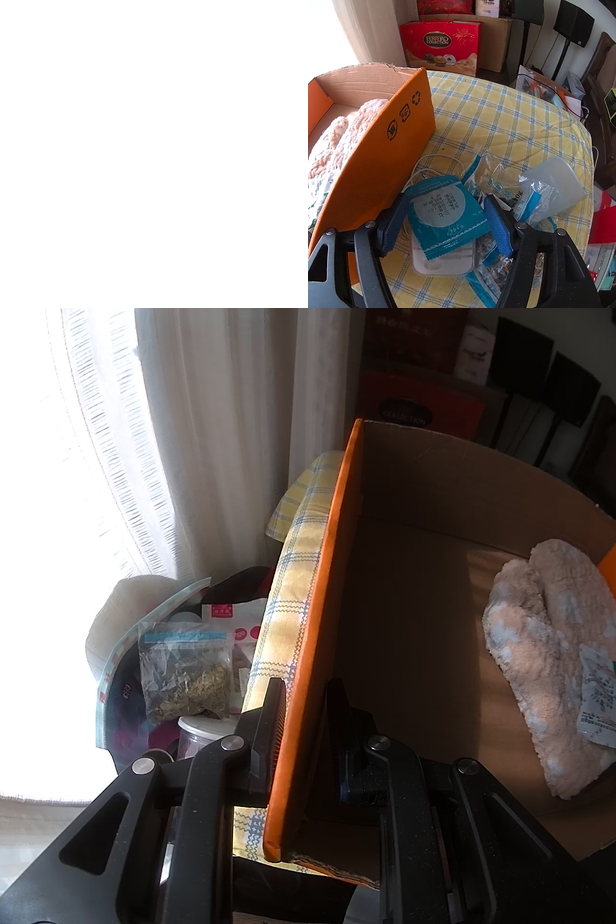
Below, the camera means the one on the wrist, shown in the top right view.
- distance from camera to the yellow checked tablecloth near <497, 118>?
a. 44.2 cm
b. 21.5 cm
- b. 21.5 cm
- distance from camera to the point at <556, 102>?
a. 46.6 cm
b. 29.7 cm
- a. 46.6 cm
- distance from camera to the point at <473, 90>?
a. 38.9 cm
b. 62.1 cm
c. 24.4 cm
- c. 24.4 cm
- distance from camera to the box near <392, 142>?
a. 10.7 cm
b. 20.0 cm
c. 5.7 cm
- a. 10.7 cm
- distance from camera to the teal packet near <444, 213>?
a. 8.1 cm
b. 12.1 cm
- b. 12.1 cm
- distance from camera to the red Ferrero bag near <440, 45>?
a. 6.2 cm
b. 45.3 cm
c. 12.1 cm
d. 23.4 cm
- b. 45.3 cm
